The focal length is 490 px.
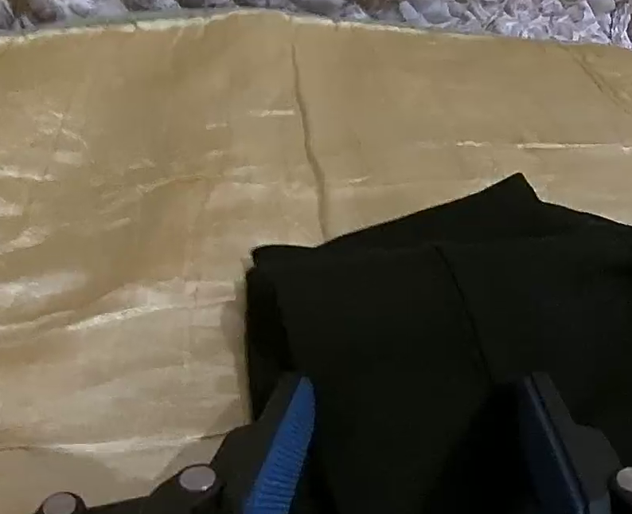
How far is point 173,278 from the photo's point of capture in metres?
0.176

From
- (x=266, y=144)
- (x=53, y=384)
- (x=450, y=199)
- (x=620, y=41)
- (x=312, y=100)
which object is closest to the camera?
(x=53, y=384)

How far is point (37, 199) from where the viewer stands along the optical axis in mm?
215

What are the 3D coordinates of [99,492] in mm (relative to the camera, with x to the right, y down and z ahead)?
(-67, 68, 123)

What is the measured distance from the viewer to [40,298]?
17.6cm

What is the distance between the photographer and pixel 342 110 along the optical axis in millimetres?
267

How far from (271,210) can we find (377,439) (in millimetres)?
113

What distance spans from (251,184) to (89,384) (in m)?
0.112

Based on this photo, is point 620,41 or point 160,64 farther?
point 620,41

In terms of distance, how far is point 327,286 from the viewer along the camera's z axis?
0.493 feet

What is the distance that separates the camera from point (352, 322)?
14.0cm

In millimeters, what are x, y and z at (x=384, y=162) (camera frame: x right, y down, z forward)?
(33, -46, 235)

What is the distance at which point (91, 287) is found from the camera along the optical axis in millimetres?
177

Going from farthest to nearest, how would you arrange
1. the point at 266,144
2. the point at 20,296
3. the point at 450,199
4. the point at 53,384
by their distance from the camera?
the point at 266,144
the point at 450,199
the point at 20,296
the point at 53,384

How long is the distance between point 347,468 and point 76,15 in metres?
0.404

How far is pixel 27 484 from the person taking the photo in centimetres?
12.1

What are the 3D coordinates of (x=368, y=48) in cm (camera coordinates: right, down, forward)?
(3.3, -15.1, 32.9)

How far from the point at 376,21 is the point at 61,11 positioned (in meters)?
0.275

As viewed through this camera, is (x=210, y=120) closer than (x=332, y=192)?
No

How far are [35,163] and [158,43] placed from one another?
13.9 cm

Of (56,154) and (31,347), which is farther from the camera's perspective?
(56,154)

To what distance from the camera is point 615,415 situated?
0.383ft

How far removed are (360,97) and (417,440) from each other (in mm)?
215
